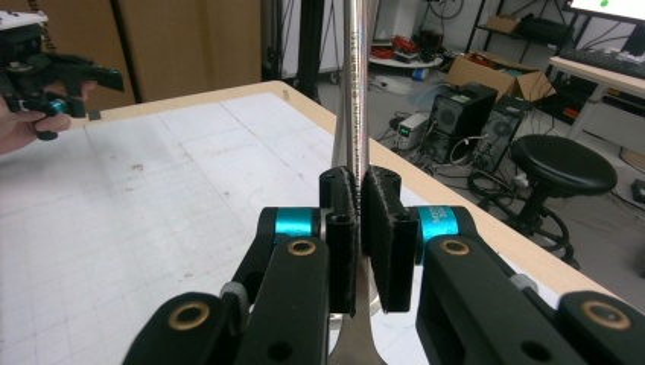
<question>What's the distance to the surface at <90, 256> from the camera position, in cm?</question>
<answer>37.4 cm</answer>
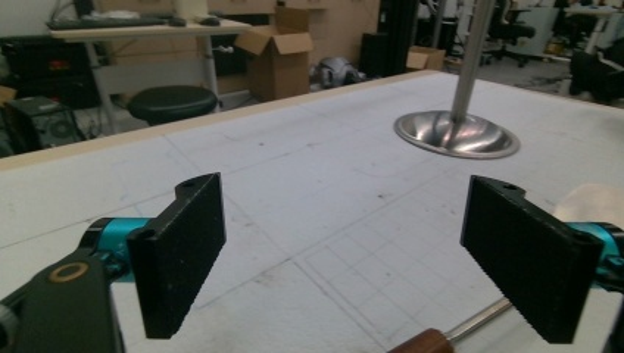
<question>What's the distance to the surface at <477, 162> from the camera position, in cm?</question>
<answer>33.9 cm</answer>
